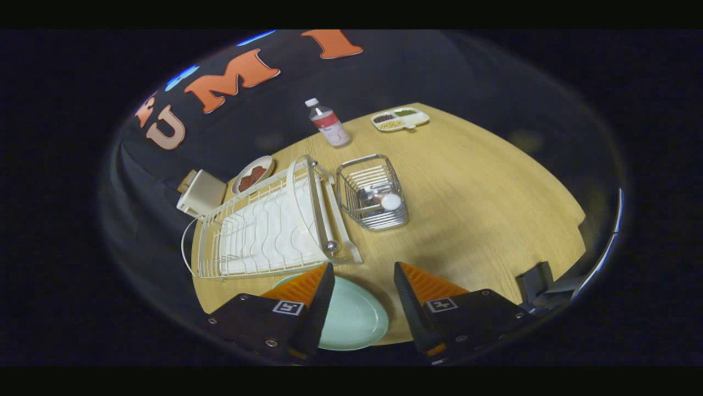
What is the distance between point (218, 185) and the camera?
1.882ft

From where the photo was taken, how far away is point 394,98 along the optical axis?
1.795 ft

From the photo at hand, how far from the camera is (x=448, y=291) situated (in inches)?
3.39

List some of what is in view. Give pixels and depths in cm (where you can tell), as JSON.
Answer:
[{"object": "dish rack", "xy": [275, 226], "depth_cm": 38.0}, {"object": "table", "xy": [494, 209], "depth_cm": 23.8}, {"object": "wire basket", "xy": [373, 192]}]

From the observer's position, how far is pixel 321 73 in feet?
1.443

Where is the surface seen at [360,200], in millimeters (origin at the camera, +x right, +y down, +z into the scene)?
(6, -10, 314)

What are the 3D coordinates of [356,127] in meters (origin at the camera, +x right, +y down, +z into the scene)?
(0.001, -0.268, 0.500)

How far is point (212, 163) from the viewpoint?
595mm

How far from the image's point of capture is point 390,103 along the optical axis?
0.562 metres

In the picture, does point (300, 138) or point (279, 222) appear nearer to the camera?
point (279, 222)

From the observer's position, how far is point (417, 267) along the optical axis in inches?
9.17

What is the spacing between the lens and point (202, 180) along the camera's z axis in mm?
496

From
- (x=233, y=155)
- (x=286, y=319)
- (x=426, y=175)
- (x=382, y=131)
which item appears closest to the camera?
(x=286, y=319)

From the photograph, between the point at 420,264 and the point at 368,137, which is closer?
the point at 420,264

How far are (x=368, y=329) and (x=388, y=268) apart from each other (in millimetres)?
112

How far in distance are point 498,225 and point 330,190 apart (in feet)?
1.072

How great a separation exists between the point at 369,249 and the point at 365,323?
5.26 inches

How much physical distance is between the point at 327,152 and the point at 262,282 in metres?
0.411
